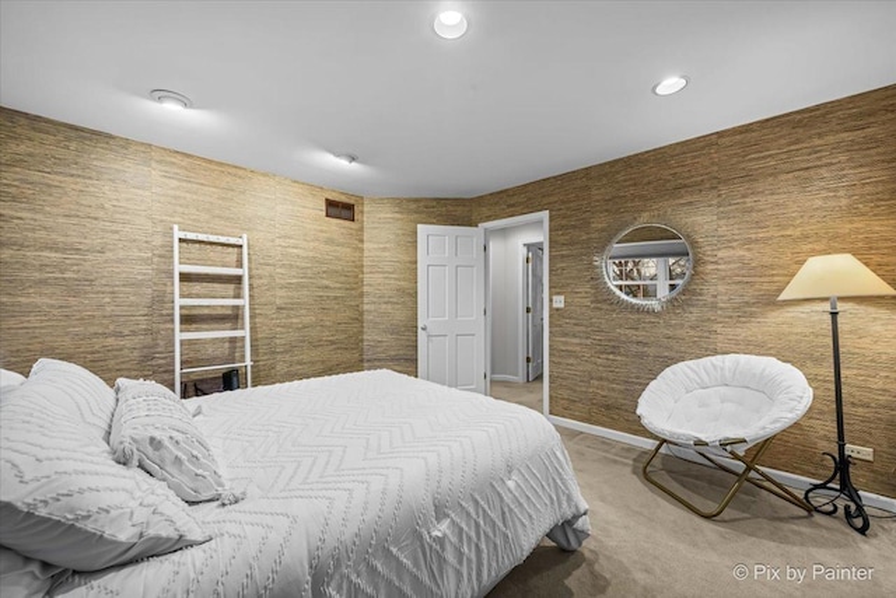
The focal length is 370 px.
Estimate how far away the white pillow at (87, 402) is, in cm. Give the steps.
Edges: (33, 363), (110, 427)
Real size: about 34.4 cm
Size in pixels = sqrt((110 - 33)^2 + (427 - 363)^2) = 100 px
Depth = focal length * real size / size in pixels = 370 * 34.4 / 100 = 127.3 cm
